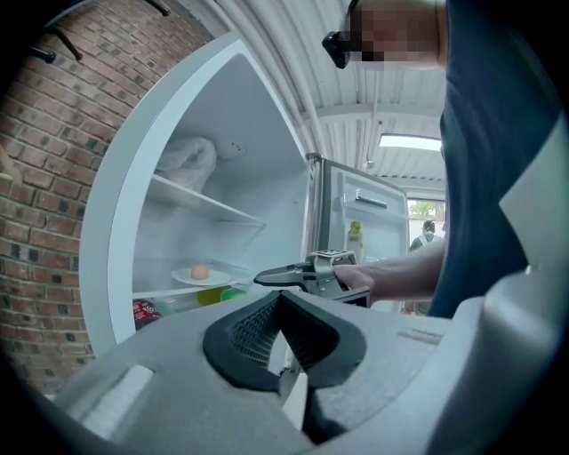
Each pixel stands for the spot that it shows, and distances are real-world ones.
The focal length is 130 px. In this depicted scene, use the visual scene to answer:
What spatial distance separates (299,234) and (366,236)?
0.251 meters

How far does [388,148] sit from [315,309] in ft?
9.281

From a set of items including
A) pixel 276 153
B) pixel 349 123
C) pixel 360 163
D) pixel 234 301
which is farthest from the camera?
pixel 360 163

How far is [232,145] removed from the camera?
0.363 meters

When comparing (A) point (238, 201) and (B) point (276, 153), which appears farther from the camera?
(A) point (238, 201)

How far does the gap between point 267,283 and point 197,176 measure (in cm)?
34.9

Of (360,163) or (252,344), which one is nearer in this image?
(252,344)

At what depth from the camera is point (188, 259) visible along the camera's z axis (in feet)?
1.582

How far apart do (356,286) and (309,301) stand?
0.417 ft

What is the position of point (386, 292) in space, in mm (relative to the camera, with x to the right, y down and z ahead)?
(154, 100, 160)

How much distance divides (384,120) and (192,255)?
2498 millimetres

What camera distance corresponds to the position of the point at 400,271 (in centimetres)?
16.0

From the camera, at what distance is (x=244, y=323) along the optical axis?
0.215 ft

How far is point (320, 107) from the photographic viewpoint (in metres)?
1.379

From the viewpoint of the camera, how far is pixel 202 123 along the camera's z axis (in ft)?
0.889

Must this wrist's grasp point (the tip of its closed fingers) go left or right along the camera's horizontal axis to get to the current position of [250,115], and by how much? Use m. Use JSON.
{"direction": "left", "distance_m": 0.089}

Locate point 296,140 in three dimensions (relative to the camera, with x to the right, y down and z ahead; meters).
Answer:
(0.038, -0.253, 0.357)

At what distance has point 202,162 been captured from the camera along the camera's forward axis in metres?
0.326

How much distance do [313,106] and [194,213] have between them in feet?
4.883

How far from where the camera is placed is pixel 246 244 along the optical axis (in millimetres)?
524

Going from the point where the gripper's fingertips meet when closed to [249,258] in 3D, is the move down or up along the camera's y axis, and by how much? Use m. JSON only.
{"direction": "down", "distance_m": 0.072}

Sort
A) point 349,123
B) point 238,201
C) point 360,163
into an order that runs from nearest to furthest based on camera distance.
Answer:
point 238,201
point 349,123
point 360,163

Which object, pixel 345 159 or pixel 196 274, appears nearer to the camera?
pixel 196 274

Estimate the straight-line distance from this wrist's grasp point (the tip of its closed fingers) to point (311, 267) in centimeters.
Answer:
13.1

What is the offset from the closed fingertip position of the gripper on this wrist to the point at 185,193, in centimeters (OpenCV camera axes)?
(-20.2, -11.9, 11.7)

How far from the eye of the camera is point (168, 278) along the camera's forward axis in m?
0.394

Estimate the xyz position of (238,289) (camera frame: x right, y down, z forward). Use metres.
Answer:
(-0.172, 0.242, 0.472)
